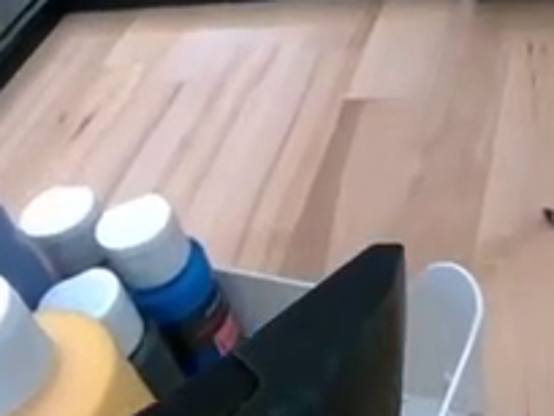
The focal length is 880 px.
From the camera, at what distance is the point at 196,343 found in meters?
0.337

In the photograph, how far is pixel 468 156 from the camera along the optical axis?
0.445 meters

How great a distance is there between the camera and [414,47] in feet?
1.732

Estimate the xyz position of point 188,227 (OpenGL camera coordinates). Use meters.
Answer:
(-0.042, -0.009, -0.468)

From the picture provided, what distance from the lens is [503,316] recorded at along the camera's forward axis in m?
0.366

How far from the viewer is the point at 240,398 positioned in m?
0.071

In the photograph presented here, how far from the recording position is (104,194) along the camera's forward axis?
20.02 inches

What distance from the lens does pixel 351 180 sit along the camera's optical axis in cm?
45.7

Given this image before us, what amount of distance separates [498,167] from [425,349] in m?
0.145

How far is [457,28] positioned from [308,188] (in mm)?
153

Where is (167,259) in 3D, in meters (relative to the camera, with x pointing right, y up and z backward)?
(-0.035, -0.017, -0.316)

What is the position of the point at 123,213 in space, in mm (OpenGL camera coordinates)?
(-50, -1, -320)

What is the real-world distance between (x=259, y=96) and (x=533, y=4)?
0.590 ft

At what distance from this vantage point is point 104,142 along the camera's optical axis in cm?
54.5

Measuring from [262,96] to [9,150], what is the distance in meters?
0.155

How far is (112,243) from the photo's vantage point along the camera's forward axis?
0.309 metres
